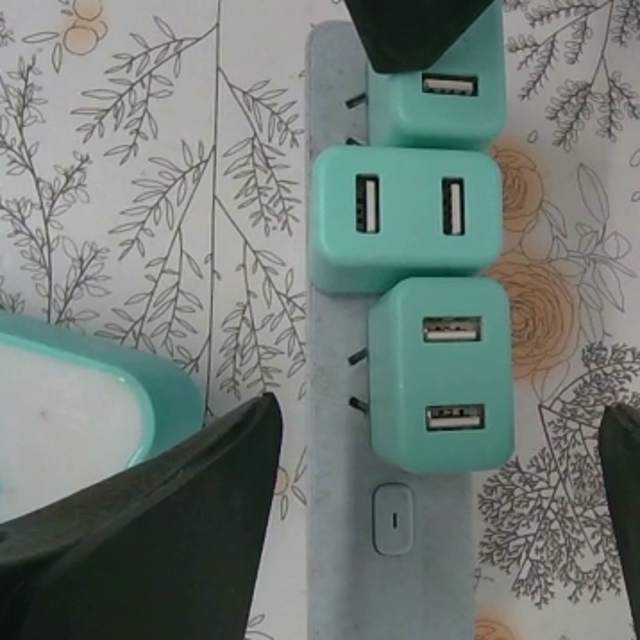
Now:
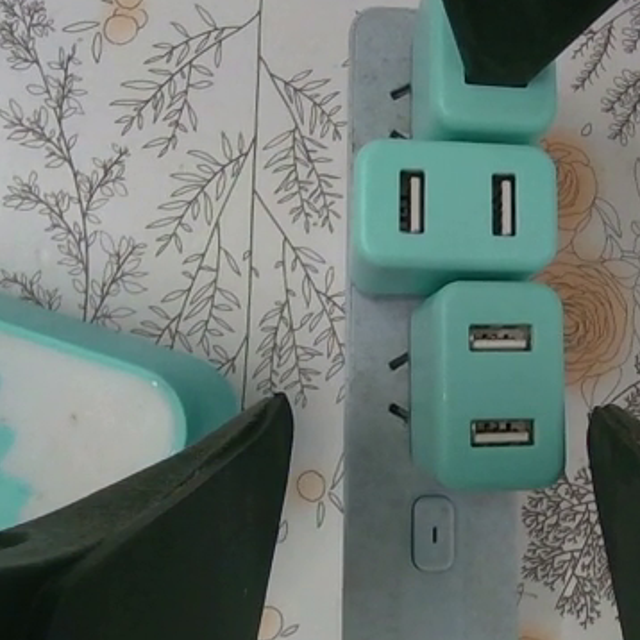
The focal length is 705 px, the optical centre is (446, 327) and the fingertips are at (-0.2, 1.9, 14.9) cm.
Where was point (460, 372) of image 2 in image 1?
[415, 363]
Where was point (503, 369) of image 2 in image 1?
[455, 358]
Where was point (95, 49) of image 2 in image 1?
[55, 59]
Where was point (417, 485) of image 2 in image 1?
[377, 474]
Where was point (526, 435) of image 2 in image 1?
[477, 419]
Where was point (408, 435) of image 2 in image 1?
[368, 426]
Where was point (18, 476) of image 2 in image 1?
out of view
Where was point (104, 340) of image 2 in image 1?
[70, 341]
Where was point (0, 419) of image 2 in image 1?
out of view
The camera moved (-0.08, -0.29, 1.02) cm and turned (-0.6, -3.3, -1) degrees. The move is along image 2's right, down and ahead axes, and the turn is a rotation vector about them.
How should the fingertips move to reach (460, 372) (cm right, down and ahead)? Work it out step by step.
Match in image 1: (415, 363)
Lens distortion: small
With the camera's turn undone = (415, 363) rotated by (0.6, 3.3, 1) degrees = (455, 355)
Shift in y = 355 - 372 = -17 px
Pixels from centre = 355 - 327 = 28 px
Depth = (focal length * move down - pixels from centre * move ahead) / shift = (705 * (-0.29) - 28 * 1.02) / (-17) = (-204.45 - 28.56) / (-17) = -233.01 / (-17) = 13.7 cm
Right of the camera = (x - centre x) * depth / focal length = (460 - 446) * 13.7 / 705 = 0.3 cm
Down from the camera = (y - centre y) * depth / focal length = (372 - 327) * 13.7 / 705 = 0.9 cm
Offset = (right, down, depth) - fingertips = (0.3, 0.9, 13.7) - (-0.2, 1.9, 14.9) = (0.5, -1.0, -1.2) cm
Would closing now pinch that exact spot? maybe
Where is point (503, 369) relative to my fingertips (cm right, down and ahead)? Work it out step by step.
Match in image 1: (455, 358)
Lens distortion: small
With the camera's turn undone = (455, 358) rotated by (0.6, 3.3, 1) degrees = (495, 351)
Shift in y = 351 - 369 = -18 px
Pixels from centre = 351 - 327 = 24 px
Depth = (focal length * move down - pixels from centre * move ahead) / shift = (705 * (-0.29) - 24 * 1.02) / (-18) = (-204.45 - 24.48) / (-18) = -228.93 / (-18) = 12.7 cm
Right of the camera = (x - centre x) * depth / focal length = (503 - 446) * 12.7 / 705 = 1.0 cm
Down from the camera = (y - centre y) * depth / focal length = (369 - 327) * 12.7 / 705 = 0.8 cm
Offset = (right, down, depth) - fingertips = (1.0, 0.8, 12.7) - (-0.2, 1.9, 14.9) = (1.2, -1.1, -2.2) cm
Would closing now pinch that exact spot? no
